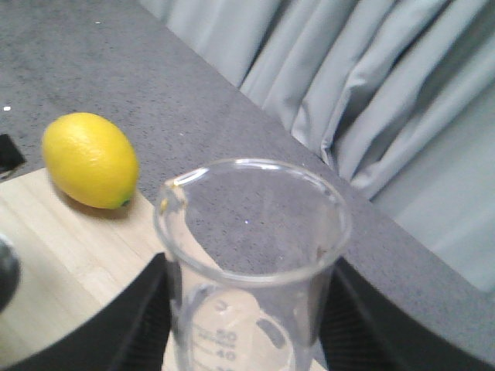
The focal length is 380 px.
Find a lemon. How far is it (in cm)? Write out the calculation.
Position in the image: (90, 158)
Edge pixels: (71, 197), (109, 121)
Size in pixels = √((109 - 71)² + (197 - 121)²) = 85 px
Actual size ≈ 6.6 cm
Distance from the camera = focal length × actual size / size in pixels = 380 × 6.6 / 85 = 29.5 cm
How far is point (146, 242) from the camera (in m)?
0.321
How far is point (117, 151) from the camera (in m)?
0.296
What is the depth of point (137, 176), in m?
0.315
